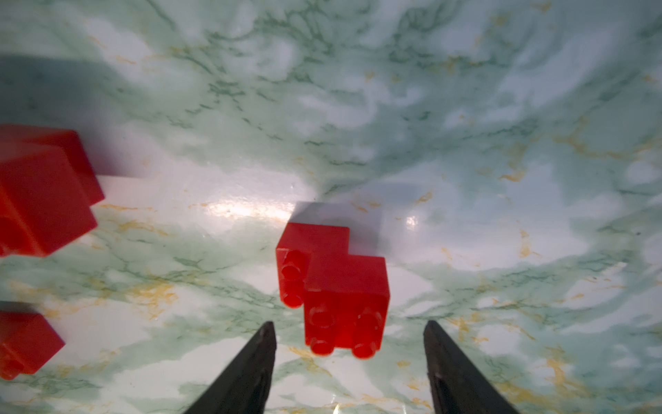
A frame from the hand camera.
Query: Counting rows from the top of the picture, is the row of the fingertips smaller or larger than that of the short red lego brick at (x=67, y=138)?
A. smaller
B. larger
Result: B. larger
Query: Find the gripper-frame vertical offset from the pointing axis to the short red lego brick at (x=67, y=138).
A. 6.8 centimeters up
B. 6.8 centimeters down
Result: A. 6.8 centimeters up
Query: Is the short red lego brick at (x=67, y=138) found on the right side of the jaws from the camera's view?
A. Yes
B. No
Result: B. No
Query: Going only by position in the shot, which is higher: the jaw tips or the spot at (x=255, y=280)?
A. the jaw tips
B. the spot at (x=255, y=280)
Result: B. the spot at (x=255, y=280)
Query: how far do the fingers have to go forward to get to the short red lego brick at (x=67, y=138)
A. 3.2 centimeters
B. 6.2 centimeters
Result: A. 3.2 centimeters
